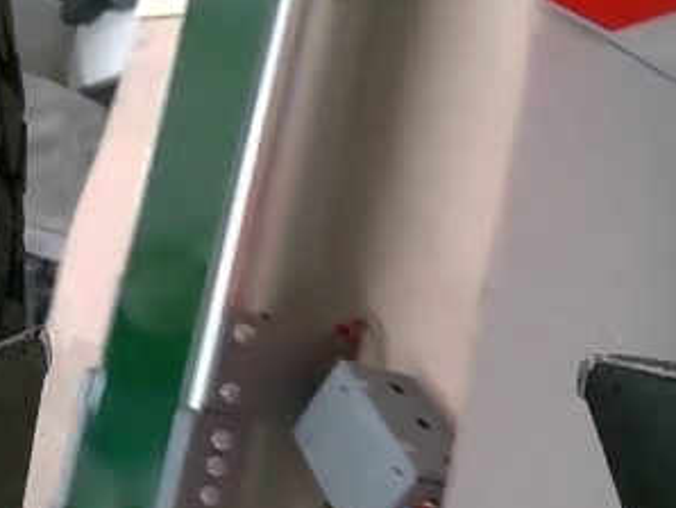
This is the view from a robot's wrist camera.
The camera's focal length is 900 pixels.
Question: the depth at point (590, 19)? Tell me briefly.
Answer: Looks like 21.5 centimetres.

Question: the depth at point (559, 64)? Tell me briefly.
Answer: Looks like 21.5 centimetres.

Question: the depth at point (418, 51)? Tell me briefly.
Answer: Looks like 37.9 centimetres.

